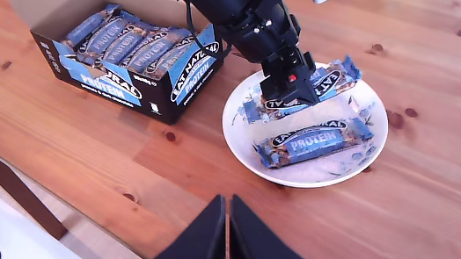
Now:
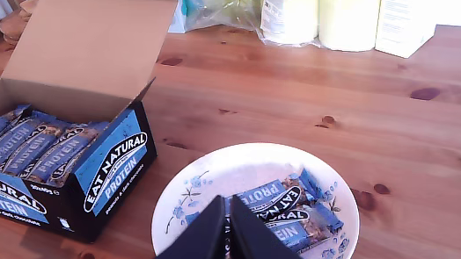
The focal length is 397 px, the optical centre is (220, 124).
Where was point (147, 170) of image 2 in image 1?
[215, 74]
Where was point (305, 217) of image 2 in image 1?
[344, 126]
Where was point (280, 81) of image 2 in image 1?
[338, 5]
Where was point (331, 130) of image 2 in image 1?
[378, 57]
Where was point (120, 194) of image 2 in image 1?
[194, 91]
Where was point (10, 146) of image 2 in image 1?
[105, 40]
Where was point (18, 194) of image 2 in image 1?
[121, 81]
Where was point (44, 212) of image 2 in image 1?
[139, 97]
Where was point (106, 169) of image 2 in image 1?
[187, 70]
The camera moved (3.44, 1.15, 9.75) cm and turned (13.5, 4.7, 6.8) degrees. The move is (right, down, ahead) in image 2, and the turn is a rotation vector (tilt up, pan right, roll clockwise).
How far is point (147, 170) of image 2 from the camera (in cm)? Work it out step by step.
Match in image 1: (215, 74)
Lens distortion: small
Corrected for the turn = (215, 74) rotated by (-13.5, -4.7, -6.8) degrees = (182, 171)
Shift in x = 182 - 147 = 35 px
Pixels from centre = 182 - 220 = -38 px
Depth = (focal length * move right - pixels from centre * move ahead) / shift = (397 * 3.44 - (-38) * 9.75) / 35 = (1365.68 - (-370.5)) / 35 = 1736.18 / 35 = 49.6 cm
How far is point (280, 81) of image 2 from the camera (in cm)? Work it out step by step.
Match in image 1: (338, 5)
Lens distortion: small
Corrected for the turn = (338, 5) rotated by (-13.5, -4.7, -6.8) degrees = (290, 93)
Shift in y = 93 - 81 = 12 px
Pixels from centre = 93 - 124 = -31 px
Depth = (focal length * move down - pixels from centre * move ahead) / shift = (397 * 1.15 - (-31) * 9.75) / 12 = (456.55 - (-302.25)) / 12 = 758.8 / 12 = 63.2 cm
